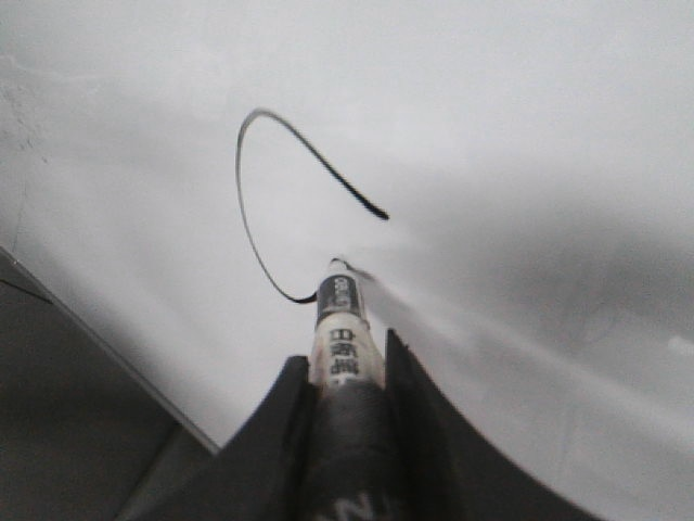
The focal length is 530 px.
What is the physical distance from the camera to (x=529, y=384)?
0.548ft

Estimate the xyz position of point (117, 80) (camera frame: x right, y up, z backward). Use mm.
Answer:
(-104, 77, -248)

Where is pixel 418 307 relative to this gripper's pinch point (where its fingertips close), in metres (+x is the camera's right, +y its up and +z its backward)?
(0.023, 0.011, -0.069)

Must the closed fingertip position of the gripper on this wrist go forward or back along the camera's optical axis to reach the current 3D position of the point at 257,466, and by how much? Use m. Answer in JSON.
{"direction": "back", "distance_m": 0.043}

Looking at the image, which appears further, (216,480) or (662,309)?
(662,309)

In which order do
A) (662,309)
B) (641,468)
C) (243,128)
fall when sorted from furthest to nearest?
1. (243,128)
2. (641,468)
3. (662,309)

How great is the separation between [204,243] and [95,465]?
109.4 centimetres

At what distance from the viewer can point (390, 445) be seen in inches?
3.08

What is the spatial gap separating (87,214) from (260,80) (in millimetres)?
249

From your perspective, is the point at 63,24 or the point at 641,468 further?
the point at 63,24

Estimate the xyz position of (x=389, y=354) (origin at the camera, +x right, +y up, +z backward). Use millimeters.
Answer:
(10, -22, -111)

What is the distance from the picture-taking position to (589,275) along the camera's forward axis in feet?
0.440

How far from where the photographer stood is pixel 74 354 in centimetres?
98.2

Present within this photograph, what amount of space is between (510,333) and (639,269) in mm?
46

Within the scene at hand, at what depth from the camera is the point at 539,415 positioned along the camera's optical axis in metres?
0.171

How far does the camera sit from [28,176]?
0.420 metres

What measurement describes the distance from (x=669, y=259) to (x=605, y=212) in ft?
0.055

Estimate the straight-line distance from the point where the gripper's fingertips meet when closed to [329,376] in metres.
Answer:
0.019

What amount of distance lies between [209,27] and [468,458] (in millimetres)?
166

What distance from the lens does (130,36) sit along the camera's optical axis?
22.2 cm

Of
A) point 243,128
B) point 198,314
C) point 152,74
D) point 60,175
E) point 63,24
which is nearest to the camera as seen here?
point 243,128

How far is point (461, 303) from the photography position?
0.170 metres

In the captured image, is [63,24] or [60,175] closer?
[63,24]

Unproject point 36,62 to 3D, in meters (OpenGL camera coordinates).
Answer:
(-0.169, 0.102, -0.297)

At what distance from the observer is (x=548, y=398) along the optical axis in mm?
165

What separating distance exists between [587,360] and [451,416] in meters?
0.081

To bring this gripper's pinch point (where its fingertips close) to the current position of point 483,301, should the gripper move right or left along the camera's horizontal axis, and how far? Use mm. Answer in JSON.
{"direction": "right", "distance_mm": 40}
